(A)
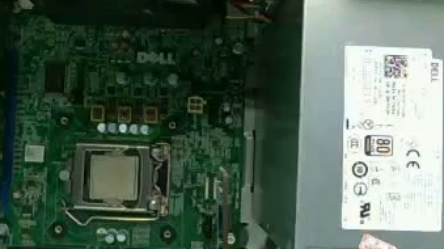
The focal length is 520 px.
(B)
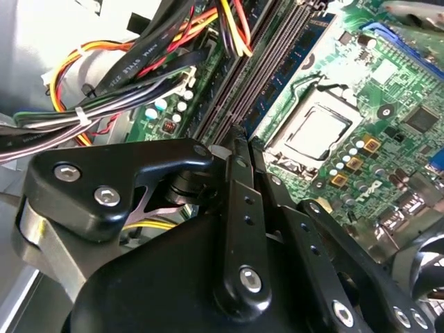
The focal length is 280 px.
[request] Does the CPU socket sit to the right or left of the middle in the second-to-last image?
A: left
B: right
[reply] A
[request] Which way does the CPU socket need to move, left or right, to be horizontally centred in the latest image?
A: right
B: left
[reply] B
